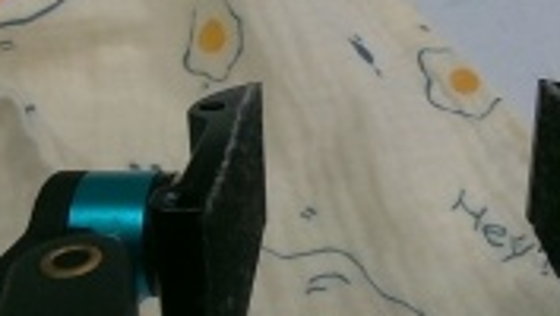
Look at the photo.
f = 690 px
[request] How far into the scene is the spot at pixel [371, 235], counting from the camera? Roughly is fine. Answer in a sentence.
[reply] In this image, the depth of the spot at pixel [371, 235] is roughly 18 cm.
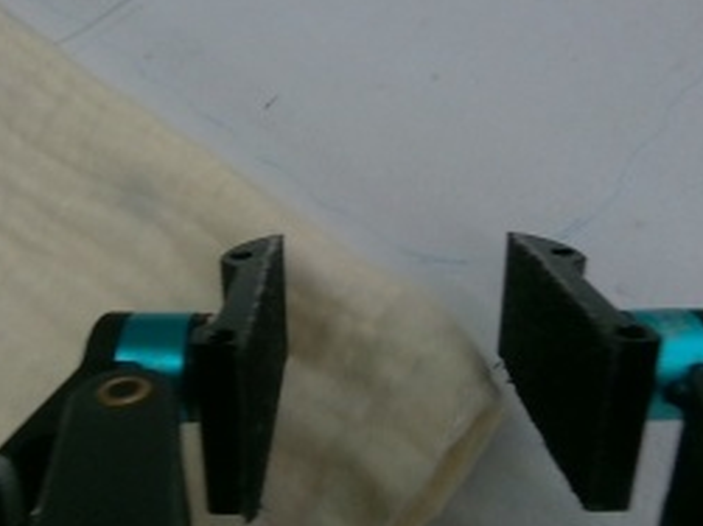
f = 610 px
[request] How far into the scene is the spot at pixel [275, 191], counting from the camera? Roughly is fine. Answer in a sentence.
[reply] In this image, the depth of the spot at pixel [275, 191] is roughly 13 cm.
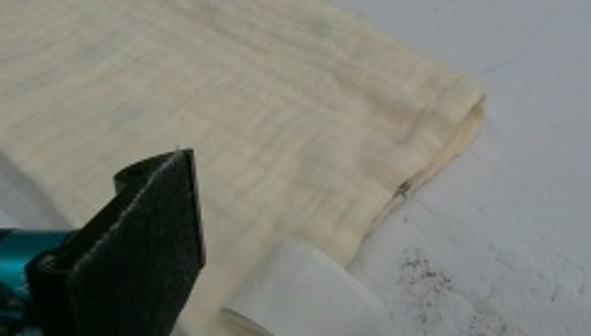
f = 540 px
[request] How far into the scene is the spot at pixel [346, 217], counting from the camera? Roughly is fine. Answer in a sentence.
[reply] In this image, the depth of the spot at pixel [346, 217] is roughly 18 cm.
